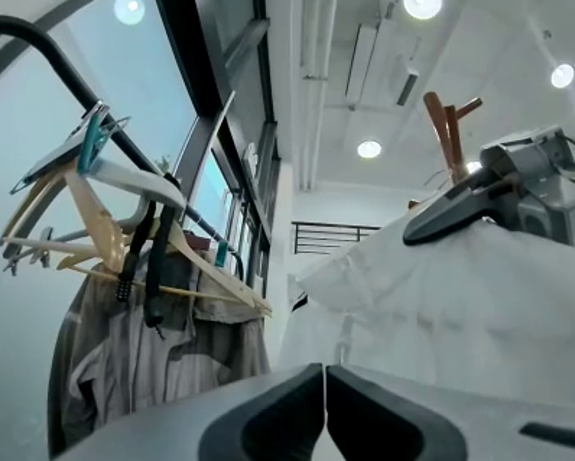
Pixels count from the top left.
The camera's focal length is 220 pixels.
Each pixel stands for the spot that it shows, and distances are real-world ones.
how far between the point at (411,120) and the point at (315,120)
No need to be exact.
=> roughly 198 centimetres
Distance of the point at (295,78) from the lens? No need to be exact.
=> roughly 295 centimetres
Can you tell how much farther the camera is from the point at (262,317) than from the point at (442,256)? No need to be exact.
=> roughly 39 centimetres
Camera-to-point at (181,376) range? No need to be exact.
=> roughly 41 centimetres
